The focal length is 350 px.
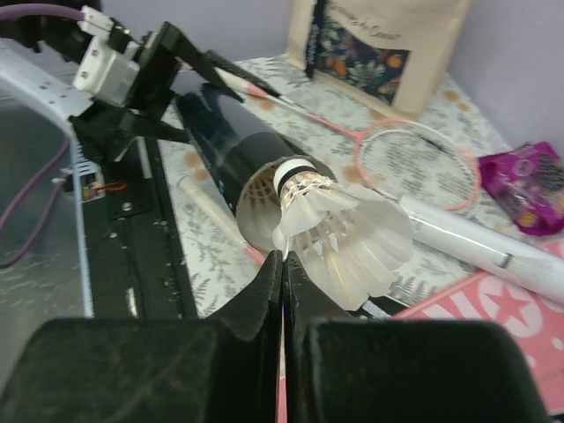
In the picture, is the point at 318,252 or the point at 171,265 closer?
the point at 318,252

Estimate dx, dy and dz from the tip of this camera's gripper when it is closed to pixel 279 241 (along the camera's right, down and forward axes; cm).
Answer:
(-0.1, -0.7, 1.1)

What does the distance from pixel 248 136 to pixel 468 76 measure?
775mm

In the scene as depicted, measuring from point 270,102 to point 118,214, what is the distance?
386 millimetres

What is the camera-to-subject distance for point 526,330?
0.520m

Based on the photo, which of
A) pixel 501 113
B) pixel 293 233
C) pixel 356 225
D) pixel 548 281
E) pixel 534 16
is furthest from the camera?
pixel 501 113

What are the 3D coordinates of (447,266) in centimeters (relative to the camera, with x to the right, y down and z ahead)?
(27.4, 8.7, 58.2)

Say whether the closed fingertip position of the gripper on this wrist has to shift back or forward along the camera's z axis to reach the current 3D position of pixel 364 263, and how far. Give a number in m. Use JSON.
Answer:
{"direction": "forward", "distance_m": 0.025}

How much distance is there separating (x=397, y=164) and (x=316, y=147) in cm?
16.4

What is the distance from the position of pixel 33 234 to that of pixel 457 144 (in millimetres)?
813

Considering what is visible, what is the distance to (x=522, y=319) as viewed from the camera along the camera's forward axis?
530 millimetres

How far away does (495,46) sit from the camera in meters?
0.713

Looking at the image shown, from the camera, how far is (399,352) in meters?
0.031

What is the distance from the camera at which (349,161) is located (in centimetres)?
68.0

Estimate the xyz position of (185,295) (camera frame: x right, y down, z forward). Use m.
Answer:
(-0.153, 0.123, 0.527)

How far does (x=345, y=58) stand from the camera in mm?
690

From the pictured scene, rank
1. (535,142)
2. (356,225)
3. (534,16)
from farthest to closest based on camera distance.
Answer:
1. (535,142)
2. (534,16)
3. (356,225)

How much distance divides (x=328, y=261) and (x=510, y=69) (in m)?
0.752

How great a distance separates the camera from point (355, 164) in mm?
678

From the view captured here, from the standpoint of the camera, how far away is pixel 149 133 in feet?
1.226

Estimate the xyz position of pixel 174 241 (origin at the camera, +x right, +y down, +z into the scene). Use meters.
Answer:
(-0.183, 0.043, 0.571)

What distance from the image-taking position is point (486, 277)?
56.4 centimetres

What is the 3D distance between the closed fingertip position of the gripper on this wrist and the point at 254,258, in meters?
0.417

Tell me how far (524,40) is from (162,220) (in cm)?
75.4

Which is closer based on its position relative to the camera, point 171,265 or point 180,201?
point 171,265

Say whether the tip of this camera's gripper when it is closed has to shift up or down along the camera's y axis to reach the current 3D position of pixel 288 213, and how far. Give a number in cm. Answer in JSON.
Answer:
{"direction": "up", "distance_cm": 2.0}
